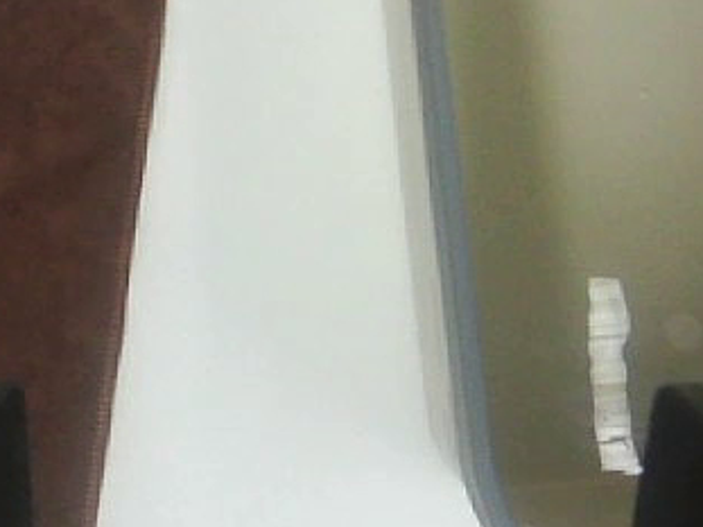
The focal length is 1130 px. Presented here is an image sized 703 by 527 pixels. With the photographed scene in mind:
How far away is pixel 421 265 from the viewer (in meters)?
0.41

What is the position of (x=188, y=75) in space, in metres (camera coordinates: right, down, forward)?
(-0.060, -0.069, 0.414)

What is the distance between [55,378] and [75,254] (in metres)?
0.04

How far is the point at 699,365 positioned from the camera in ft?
1.33

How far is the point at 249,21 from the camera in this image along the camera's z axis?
418 millimetres

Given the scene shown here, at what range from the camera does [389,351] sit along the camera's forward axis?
15.80 inches

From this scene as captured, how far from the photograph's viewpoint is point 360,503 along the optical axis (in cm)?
39.4

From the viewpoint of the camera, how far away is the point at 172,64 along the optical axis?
1.356 ft

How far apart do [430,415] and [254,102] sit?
5.08 inches

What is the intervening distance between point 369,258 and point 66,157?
114 millimetres

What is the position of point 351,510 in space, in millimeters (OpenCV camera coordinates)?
(0, 83, 394)

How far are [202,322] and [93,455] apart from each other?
57mm

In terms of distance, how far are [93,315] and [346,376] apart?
91 millimetres

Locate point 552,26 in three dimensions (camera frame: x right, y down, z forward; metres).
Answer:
(0.076, -0.090, 0.425)

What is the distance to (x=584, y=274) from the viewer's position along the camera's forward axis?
16.17 inches

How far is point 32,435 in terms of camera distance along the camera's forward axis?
15.38 inches

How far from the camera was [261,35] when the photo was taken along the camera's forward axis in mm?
417

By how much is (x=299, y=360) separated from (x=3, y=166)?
126 millimetres
